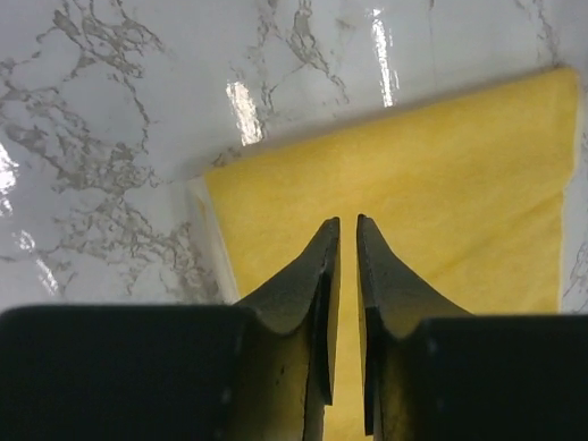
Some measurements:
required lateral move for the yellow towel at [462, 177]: right
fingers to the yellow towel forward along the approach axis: 83 millimeters
